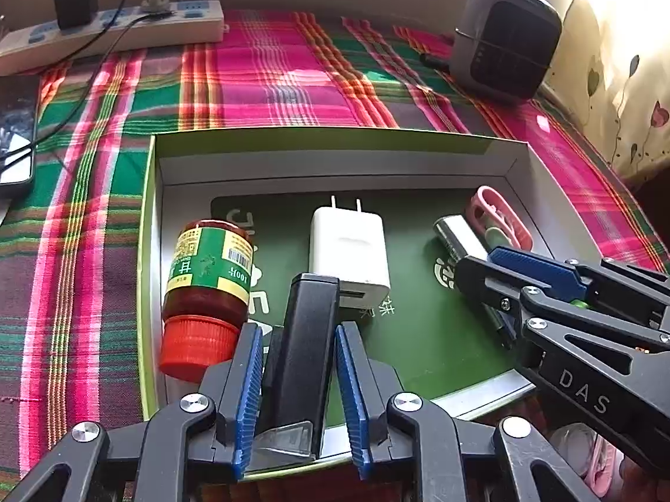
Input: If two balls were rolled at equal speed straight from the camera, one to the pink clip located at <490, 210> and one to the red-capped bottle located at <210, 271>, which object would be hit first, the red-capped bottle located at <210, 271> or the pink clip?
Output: the red-capped bottle
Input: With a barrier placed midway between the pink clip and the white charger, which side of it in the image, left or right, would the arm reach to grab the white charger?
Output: left
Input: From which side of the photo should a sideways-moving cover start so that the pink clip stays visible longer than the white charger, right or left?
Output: left
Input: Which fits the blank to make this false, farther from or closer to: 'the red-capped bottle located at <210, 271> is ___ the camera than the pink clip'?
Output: farther from
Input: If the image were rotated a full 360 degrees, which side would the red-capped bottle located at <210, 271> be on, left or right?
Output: left
